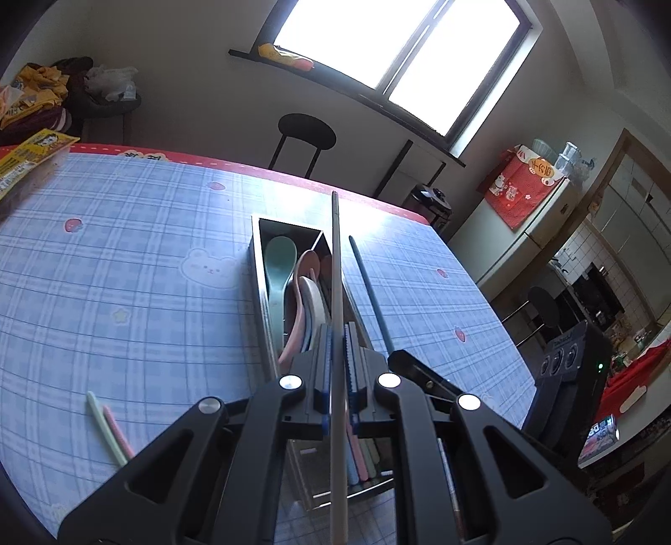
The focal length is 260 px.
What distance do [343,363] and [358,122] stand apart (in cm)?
129.1

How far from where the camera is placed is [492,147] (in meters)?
1.470

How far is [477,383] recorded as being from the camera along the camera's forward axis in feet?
1.019

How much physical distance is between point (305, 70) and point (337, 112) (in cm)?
27.6

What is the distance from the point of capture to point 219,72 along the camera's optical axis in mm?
740

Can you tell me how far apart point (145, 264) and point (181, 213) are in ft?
0.317

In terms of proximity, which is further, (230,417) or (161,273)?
(161,273)

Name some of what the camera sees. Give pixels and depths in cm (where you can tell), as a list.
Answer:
- window [399,50]
- spoons [308,289]: 25.1 cm
- white chopstick [336,268]
- metal utensil tray [257,252]: 23.9 cm
- black stool [307,131]: 92.5 cm

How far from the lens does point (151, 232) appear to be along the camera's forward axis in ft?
0.768

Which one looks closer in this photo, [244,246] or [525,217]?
[244,246]

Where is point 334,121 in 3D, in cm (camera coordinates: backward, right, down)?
(-109.7, -0.8, -70.7)

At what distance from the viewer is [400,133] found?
125.2 cm

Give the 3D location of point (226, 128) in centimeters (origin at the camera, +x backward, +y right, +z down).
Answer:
(-93.5, -47.7, -61.4)

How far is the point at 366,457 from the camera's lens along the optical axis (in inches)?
6.78

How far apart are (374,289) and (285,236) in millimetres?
142

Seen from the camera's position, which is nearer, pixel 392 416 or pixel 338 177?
pixel 392 416

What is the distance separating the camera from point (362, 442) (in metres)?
0.180

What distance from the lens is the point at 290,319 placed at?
23.8 cm
